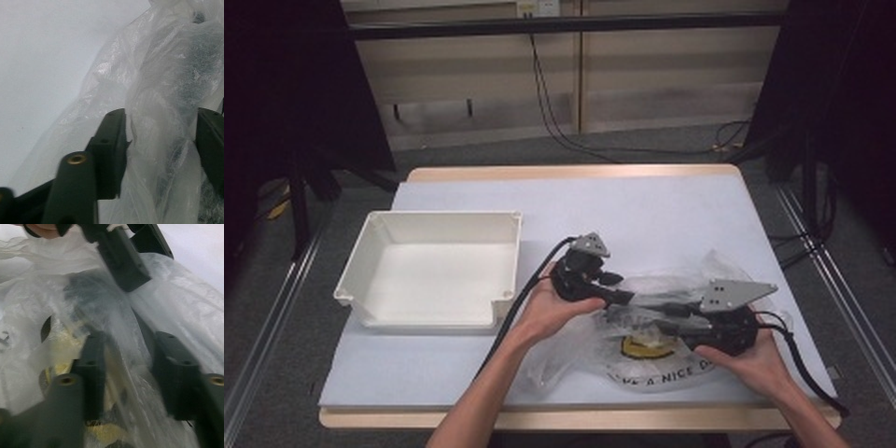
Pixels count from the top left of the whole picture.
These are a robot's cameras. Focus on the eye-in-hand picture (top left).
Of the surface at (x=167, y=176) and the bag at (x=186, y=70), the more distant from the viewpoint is the bag at (x=186, y=70).
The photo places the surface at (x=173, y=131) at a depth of 9.9 cm.
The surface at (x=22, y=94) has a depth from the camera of 18.7 cm.
